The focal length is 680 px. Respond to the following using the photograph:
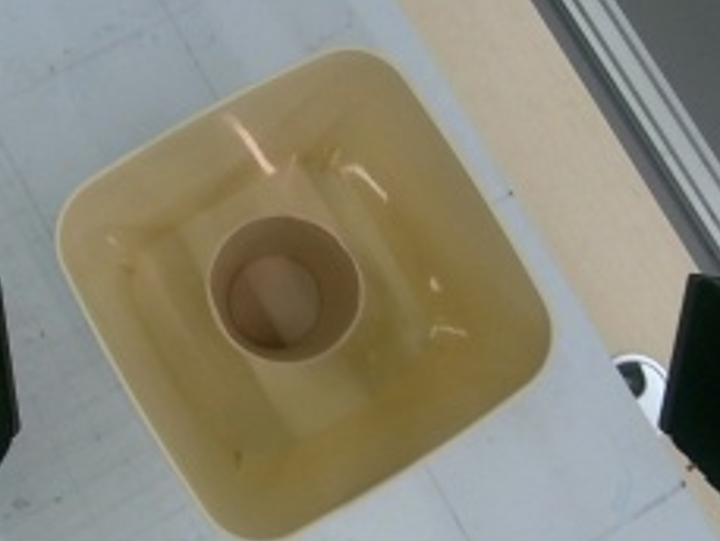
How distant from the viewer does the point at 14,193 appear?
1.225 ft

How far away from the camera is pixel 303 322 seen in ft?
1.280

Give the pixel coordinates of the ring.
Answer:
(284, 287)

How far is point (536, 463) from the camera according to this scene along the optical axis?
0.418m

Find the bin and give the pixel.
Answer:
[149, 369]

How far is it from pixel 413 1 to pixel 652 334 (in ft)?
0.852

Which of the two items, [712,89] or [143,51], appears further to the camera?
[712,89]

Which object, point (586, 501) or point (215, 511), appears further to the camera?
point (586, 501)

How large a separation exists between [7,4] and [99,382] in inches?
9.21

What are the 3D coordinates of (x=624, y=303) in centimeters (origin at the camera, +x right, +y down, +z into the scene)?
(16.4, 2.1, 45.8)

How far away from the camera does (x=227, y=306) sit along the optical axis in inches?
14.98

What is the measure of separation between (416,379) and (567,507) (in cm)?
12.1

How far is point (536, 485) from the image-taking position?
0.416 meters

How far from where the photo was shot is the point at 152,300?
1.235 ft

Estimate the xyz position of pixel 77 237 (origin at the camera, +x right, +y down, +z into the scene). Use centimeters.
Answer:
(-11.5, -1.3, 26.5)

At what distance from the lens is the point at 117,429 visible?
0.369m

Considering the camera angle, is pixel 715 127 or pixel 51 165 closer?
pixel 51 165

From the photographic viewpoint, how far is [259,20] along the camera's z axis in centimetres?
41.5

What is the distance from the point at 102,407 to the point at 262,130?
7.15 inches
